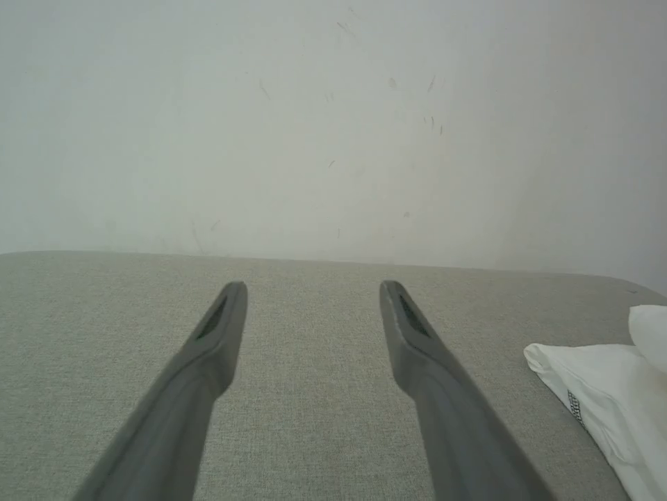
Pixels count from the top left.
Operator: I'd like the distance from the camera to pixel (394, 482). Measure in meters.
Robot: 0.22 m
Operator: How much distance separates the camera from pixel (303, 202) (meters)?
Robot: 0.62 m
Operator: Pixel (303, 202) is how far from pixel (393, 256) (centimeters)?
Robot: 21 cm
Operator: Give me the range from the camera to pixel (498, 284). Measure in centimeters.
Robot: 49 cm
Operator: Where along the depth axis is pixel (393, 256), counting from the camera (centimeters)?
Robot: 68 cm
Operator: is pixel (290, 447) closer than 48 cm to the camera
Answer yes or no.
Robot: Yes
